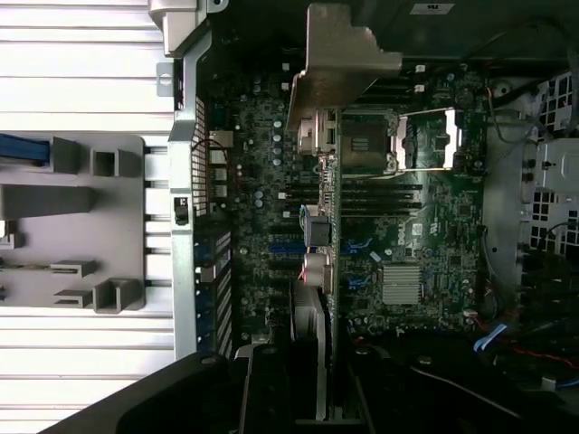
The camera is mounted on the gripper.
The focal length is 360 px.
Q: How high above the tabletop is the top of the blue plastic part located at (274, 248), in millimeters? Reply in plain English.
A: Measured up from the tabletop, the highest point of the blue plastic part located at (274, 248) is at 17 millimeters.
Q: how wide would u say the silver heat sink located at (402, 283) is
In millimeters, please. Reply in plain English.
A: The true width of the silver heat sink located at (402, 283) is 44 millimeters.
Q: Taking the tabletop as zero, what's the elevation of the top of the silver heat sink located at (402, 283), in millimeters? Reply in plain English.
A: The top of the silver heat sink located at (402, 283) is 19 millimeters above the tabletop.
